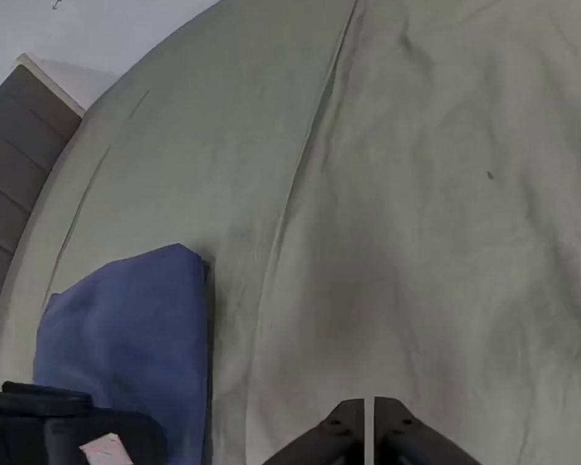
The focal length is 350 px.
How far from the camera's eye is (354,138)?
0.26 metres

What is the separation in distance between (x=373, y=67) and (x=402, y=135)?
0.11 meters

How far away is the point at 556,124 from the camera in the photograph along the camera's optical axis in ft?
0.56

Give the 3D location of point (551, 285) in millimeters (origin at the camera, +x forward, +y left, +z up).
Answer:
(132, -123, -24)

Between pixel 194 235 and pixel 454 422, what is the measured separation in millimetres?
248

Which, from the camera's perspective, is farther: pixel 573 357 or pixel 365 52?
pixel 365 52

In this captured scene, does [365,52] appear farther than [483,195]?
Yes

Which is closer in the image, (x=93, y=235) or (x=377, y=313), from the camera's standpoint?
(x=377, y=313)

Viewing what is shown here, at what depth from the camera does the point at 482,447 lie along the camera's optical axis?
115 mm

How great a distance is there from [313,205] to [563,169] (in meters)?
0.16

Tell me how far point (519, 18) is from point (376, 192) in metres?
0.24

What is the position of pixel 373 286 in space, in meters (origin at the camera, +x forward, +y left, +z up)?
(0.186, -0.046, -0.030)

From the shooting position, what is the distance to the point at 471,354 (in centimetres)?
13.9

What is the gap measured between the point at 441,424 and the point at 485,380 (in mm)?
29

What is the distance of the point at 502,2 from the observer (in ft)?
0.87

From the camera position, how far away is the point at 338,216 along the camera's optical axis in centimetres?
22.4

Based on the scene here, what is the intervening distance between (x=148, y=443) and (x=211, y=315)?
0.347 feet

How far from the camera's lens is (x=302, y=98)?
32.7 centimetres

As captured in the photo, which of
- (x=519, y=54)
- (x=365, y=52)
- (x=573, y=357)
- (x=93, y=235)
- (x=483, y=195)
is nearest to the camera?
(x=573, y=357)

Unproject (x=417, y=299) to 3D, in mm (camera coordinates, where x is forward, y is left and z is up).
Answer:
(168, -65, -34)

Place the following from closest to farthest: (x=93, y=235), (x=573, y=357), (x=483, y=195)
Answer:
1. (x=573, y=357)
2. (x=483, y=195)
3. (x=93, y=235)

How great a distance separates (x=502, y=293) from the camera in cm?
14.4

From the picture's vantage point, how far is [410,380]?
0.15m
